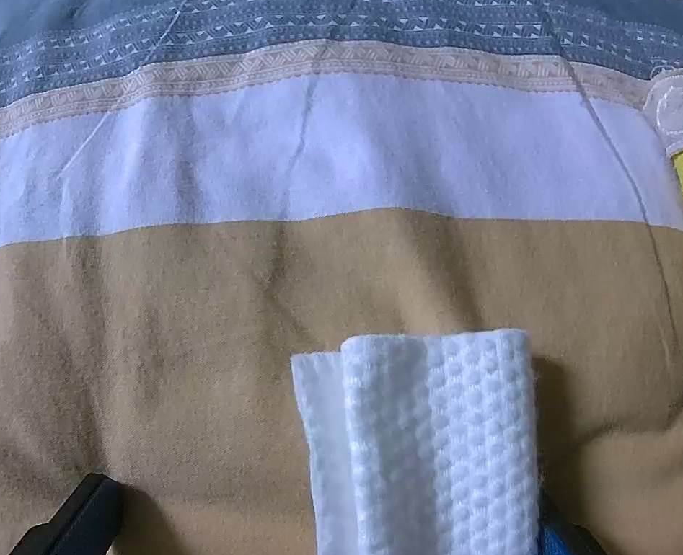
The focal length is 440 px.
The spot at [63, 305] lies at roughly 11.2 centimeters from the camera.
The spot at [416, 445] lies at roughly 8.4 centimeters from the camera.
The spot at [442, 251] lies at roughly 11.8 centimeters from the camera.
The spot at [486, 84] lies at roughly 14.8 centimeters from the camera.
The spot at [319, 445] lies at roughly 9.1 centimeters from the camera.
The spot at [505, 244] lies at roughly 12.0 centimeters from the camera.
